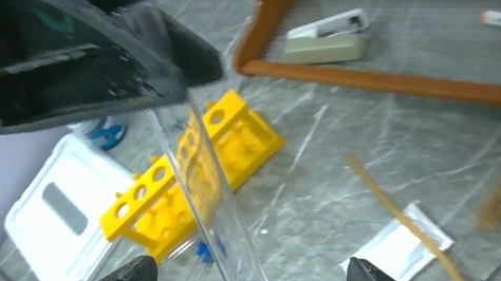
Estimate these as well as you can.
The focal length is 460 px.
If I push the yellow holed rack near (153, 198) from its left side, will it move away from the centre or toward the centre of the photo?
toward the centre
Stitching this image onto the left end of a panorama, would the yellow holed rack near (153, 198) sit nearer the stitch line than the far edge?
no
